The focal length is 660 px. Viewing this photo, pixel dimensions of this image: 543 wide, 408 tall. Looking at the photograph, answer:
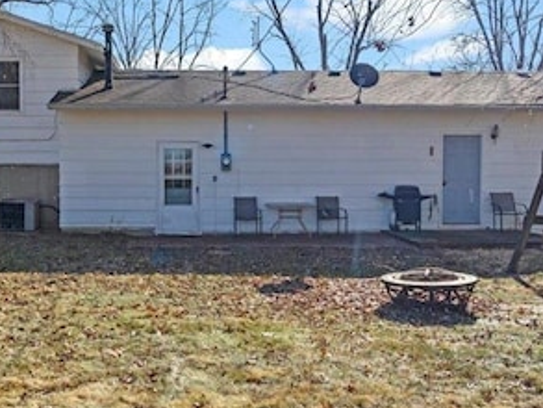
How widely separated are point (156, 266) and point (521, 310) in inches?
198

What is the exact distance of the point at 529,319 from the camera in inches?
284

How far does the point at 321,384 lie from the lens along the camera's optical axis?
4.90m

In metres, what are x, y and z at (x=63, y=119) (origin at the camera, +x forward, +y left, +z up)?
(13.23, 4.29, 1.74)

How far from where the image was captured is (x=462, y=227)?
14.7 m

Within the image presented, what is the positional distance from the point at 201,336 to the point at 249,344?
1.62 ft

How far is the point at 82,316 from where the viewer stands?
22.1ft

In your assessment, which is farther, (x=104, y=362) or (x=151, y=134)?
(x=151, y=134)

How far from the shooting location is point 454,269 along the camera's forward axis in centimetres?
1011

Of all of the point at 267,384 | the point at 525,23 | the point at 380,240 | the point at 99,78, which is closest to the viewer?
the point at 267,384

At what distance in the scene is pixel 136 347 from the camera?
225 inches

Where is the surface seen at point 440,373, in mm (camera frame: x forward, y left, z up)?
(5269, -1256, -1287)

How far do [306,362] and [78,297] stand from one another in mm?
3358

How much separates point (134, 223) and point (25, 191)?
8.73 feet

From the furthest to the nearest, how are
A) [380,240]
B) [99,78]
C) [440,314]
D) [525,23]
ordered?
1. [99,78]
2. [380,240]
3. [440,314]
4. [525,23]

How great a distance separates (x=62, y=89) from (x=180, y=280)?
280 inches

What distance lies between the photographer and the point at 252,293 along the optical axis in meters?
8.19

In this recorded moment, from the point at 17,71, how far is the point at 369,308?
399 inches

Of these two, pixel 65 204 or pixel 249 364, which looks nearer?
pixel 249 364

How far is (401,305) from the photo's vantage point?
752 cm

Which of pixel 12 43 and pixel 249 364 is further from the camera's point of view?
pixel 12 43

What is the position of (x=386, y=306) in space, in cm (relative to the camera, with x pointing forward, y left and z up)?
(755, -123, -113)

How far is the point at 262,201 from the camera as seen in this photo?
13947mm
